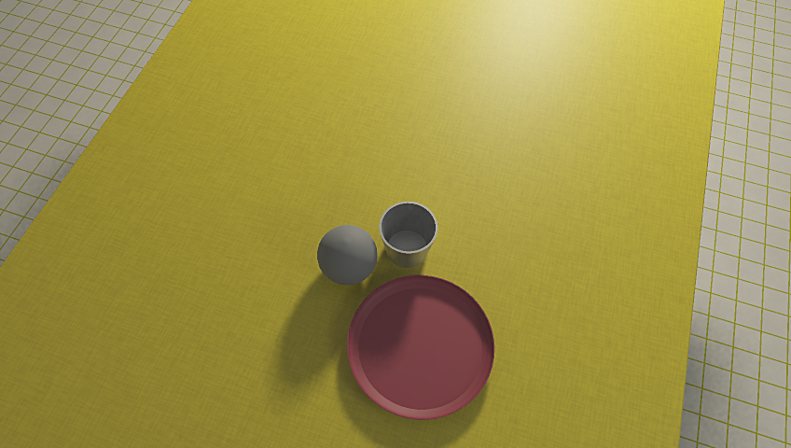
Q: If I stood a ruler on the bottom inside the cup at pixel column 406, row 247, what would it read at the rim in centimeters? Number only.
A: 5
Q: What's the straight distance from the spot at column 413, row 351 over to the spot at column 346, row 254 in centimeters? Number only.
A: 13
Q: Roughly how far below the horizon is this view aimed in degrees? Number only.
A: 62
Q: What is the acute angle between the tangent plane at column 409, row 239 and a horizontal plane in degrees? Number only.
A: 0
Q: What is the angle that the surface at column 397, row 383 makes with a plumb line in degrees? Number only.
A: 90
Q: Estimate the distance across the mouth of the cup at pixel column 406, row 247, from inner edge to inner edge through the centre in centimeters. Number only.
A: 6
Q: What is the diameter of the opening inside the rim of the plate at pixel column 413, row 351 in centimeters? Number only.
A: 15
